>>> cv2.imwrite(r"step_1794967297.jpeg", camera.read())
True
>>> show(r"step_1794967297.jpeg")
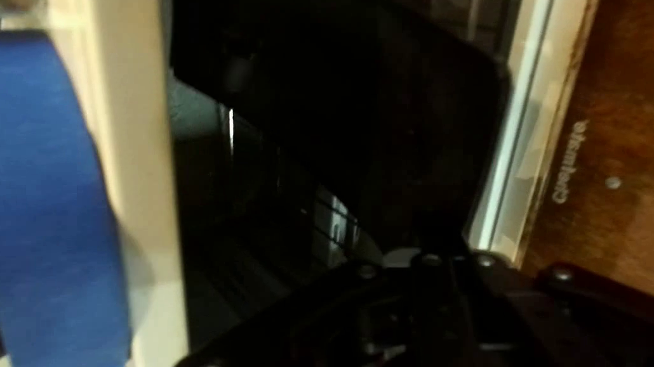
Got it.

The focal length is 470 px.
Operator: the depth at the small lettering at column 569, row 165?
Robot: 19.8 cm
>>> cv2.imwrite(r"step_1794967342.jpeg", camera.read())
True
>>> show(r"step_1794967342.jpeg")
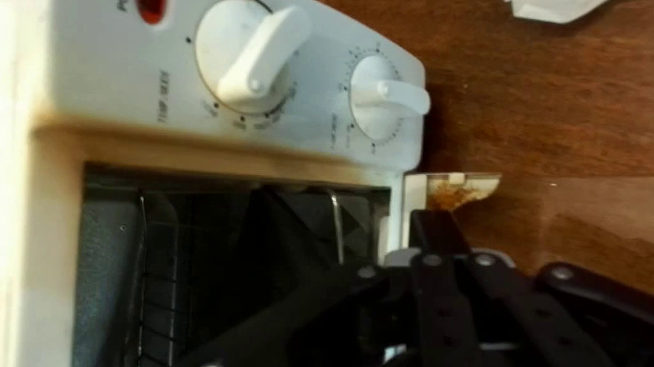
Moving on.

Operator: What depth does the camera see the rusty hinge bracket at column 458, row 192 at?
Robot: 21.9 cm
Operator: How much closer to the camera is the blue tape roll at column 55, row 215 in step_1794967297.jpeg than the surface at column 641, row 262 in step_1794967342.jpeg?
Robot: 8.9 cm
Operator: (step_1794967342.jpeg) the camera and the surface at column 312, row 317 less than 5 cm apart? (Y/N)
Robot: N
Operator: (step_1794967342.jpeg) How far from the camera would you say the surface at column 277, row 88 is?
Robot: 16.0 cm
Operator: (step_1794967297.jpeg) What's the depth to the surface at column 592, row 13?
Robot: 18.0 cm
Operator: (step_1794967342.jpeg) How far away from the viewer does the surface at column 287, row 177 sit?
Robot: 17.8 cm
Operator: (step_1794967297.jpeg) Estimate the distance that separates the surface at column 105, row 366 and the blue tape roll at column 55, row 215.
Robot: 5.0 cm
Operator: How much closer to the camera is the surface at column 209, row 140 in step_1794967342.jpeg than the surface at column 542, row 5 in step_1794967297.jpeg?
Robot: 4.5 cm
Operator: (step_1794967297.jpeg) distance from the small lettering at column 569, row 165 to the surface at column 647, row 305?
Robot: 10.5 cm
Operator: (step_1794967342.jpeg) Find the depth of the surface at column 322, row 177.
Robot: 19.1 cm
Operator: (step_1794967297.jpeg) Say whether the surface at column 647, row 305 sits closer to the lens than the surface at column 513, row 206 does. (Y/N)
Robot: Y
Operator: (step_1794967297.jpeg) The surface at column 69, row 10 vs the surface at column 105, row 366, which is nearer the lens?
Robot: the surface at column 69, row 10
